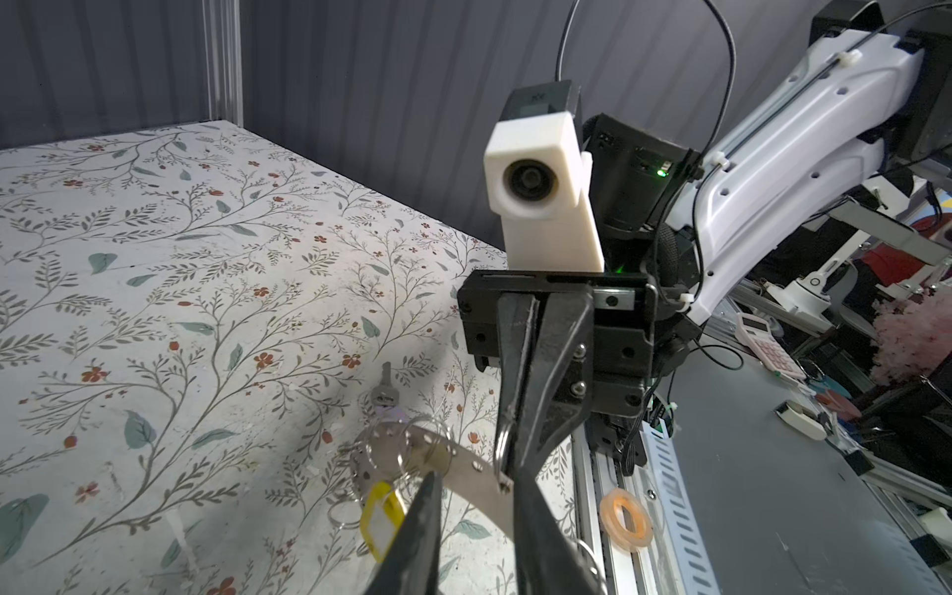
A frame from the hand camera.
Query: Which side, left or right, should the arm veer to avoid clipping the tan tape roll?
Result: Left.
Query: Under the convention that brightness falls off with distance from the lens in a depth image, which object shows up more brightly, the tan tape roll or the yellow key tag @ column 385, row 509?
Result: The yellow key tag.
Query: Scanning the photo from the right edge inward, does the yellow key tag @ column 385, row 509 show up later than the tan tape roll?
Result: Yes.
